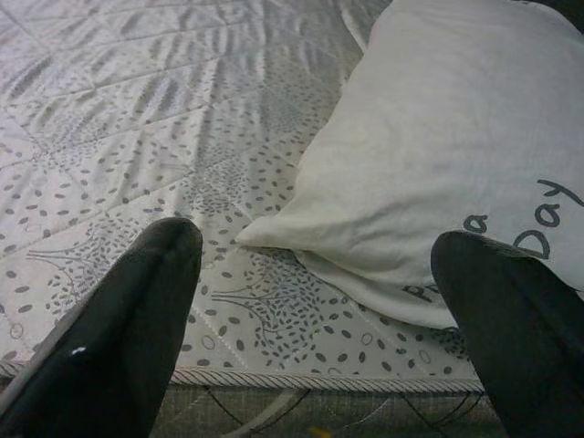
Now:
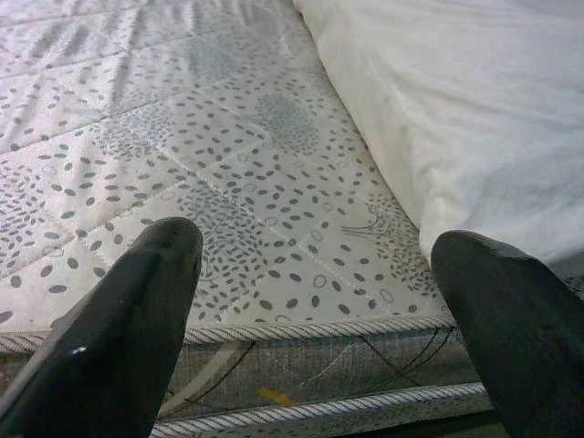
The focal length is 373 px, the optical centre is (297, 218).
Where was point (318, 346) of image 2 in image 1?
[362, 397]
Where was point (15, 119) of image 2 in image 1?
[125, 174]
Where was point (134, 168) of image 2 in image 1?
[216, 223]
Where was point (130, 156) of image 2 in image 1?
[212, 211]
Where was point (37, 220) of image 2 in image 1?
hidden
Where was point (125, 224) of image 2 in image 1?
[209, 276]
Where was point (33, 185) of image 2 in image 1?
hidden
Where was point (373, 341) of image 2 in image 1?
[410, 398]
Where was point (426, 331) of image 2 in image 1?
[458, 393]
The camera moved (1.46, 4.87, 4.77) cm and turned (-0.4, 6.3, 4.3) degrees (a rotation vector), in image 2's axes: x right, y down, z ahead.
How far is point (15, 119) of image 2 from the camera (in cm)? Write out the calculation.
Same point in image 1: (125, 174)
Lens distortion: small
With the camera's turn undone = (125, 174) rotated by (0.4, -6.3, -4.3) degrees = (69, 184)
Disparity in y = 184 - 119 = 65 px
Pixels from centre = 184 - 218 = -34 px
Depth = (focal length · move down - pixels from centre · move ahead) / disparity = (373 · 4.87 - (-34) · 4.77) / 65 = (1816.51 - (-162.18)) / 65 = 1978.69 / 65 = 30.4 cm
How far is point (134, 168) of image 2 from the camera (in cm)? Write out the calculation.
Same point in image 1: (216, 223)
Lens distortion: small
With the camera's turn undone = (216, 223) rotated by (0.4, -6.3, -4.3) degrees = (172, 228)
Disparity in y = 228 - 168 = 60 px
Pixels from centre = 228 - 218 = 10 px
Depth = (focal length · move down - pixels from centre · move ahead) / disparity = (373 · 4.87 - 10 · 4.77) / 60 = (1816.51 - 47.7) / 60 = 1768.81 / 60 = 29.5 cm
